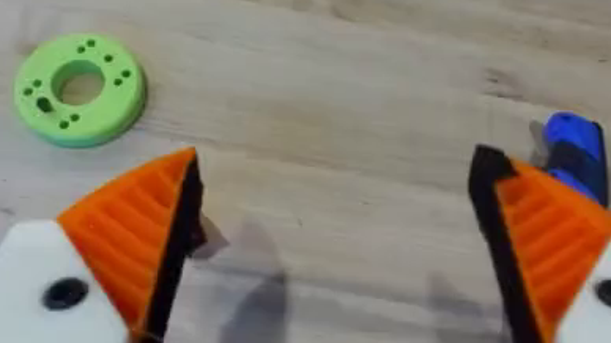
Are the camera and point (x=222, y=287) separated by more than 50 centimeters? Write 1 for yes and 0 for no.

0

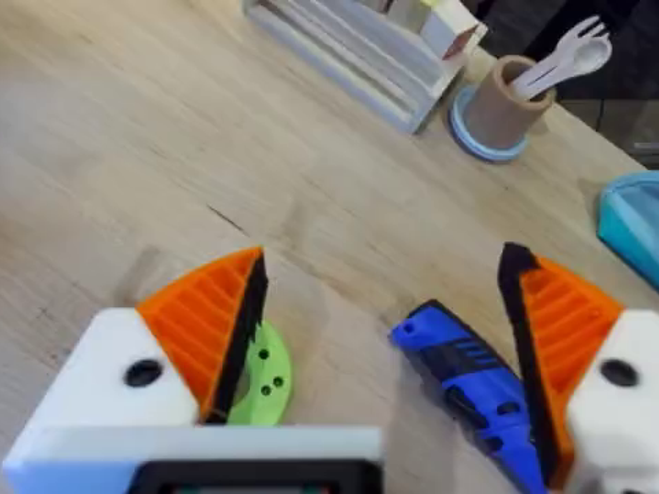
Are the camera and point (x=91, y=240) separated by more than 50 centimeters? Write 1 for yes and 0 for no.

0

